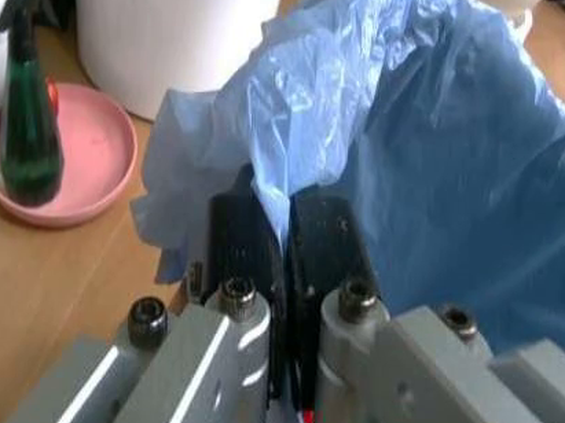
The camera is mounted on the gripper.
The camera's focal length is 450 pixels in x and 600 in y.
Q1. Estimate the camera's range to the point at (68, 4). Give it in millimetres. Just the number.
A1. 786

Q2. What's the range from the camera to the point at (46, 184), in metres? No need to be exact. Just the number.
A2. 0.54

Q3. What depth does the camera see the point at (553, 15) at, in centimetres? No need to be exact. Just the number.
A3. 154

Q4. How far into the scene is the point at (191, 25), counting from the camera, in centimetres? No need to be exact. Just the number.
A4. 62

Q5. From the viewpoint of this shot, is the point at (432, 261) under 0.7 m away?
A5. Yes

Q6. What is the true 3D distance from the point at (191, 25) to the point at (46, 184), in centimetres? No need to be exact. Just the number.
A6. 26

